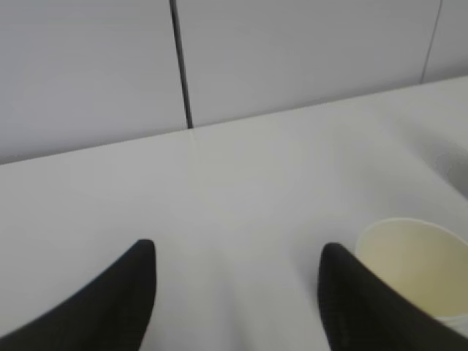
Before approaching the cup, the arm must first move 11.9 cm right and 8.5 cm down.
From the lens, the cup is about 25.0 cm away.
